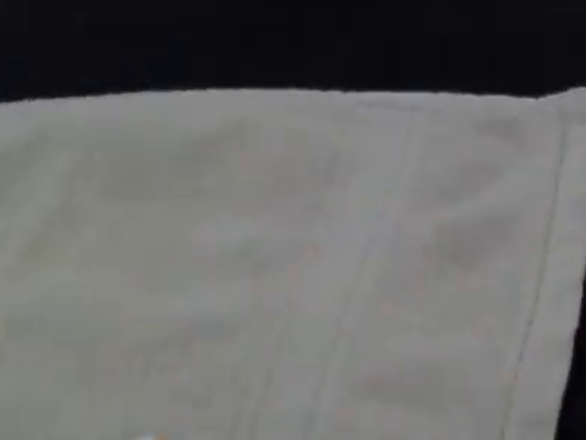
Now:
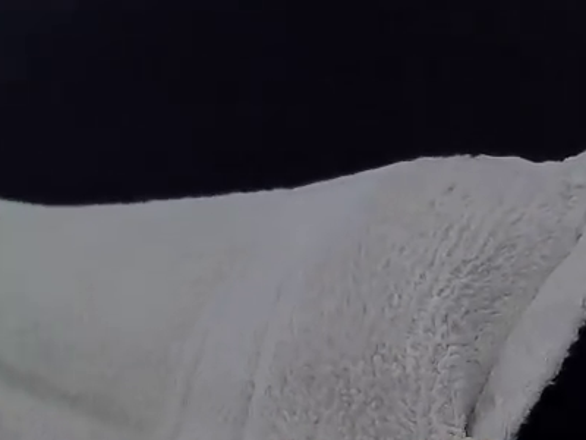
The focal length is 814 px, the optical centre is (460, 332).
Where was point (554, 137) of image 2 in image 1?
[433, 78]
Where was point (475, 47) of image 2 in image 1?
[359, 13]
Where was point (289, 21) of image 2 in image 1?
[191, 5]
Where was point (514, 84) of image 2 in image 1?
[395, 39]
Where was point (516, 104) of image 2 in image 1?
[398, 55]
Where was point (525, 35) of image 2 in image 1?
[402, 0]
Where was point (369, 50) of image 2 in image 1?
[266, 23]
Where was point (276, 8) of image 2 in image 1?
out of view
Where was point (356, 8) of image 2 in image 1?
out of view
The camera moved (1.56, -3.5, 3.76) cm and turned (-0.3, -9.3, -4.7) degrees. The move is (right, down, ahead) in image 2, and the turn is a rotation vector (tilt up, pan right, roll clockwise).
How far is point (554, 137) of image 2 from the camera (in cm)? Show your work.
Same point in image 1: (433, 78)
Lens distortion: too large to triangulate
Depth by eye ~ 27.1 cm
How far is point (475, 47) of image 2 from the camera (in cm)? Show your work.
Same point in image 1: (359, 13)
Lens distortion: too large to triangulate
Depth by eye ~ 30.7 cm
